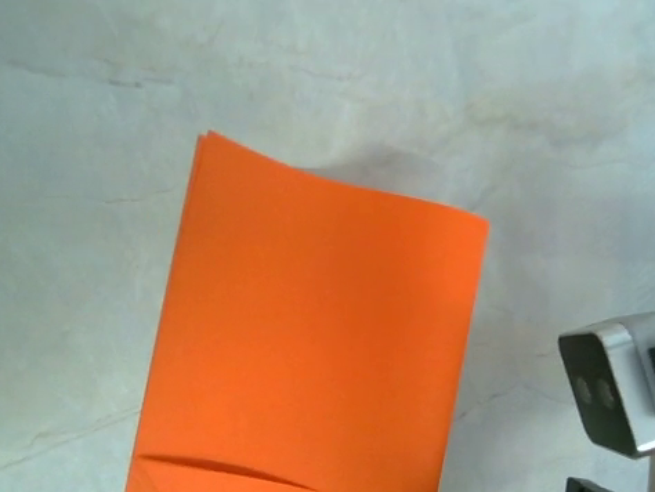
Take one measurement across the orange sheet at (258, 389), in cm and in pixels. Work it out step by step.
Physical size: about 9.5 cm
Edge pixels: (150, 367), (448, 429)
Apparent size = sqrt((448 - 150)^2 + (429 - 367)^2) = 304 px
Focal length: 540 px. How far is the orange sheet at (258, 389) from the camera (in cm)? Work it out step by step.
Depth = focal length * physical size / apparent size = 540 * 9.5 / 304 = 16.9 cm
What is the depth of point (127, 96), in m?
0.130
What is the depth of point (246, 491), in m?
0.161
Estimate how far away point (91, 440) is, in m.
0.133
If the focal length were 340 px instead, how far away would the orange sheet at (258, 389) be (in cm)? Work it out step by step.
Depth = focal length * physical size / apparent size = 340 * 9.5 / 304 = 10.6 cm
